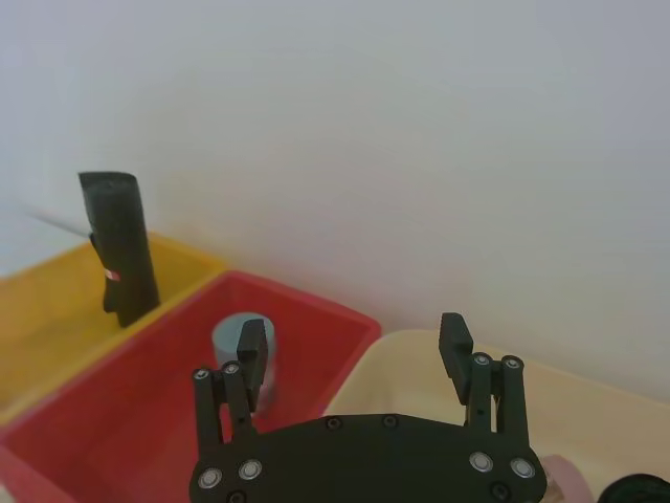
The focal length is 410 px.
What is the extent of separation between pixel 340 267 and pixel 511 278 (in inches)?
6.33

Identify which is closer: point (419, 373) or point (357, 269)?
point (419, 373)

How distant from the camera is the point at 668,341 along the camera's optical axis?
28.9 cm

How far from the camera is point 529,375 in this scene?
1.059ft

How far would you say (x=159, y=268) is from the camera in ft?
1.59

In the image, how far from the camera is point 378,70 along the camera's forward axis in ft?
0.97

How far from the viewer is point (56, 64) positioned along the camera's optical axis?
48.9 centimetres

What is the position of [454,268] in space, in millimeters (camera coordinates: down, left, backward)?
(14, -104, -352)

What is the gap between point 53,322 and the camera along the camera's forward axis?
0.44 metres

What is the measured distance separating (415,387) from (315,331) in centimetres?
10.3

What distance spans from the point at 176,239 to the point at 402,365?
1.085 ft

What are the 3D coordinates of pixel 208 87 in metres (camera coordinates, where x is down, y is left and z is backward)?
(-0.156, 0.117, -0.389)

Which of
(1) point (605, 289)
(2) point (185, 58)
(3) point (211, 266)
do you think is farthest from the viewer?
(3) point (211, 266)

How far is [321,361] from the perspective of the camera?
40.1 cm

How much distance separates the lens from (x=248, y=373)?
0.496 feet

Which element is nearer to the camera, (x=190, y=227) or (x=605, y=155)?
(x=605, y=155)

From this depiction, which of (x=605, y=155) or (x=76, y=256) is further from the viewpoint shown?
(x=76, y=256)

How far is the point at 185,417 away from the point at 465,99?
33.2cm

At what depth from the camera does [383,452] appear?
106 millimetres

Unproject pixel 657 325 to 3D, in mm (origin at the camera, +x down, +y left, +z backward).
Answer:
(52, -229, -287)

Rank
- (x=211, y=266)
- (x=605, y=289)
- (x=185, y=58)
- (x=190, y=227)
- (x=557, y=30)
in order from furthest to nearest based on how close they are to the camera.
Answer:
(x=190, y=227) → (x=211, y=266) → (x=185, y=58) → (x=605, y=289) → (x=557, y=30)

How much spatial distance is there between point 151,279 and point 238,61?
230mm

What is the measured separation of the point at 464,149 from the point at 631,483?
26.9 centimetres
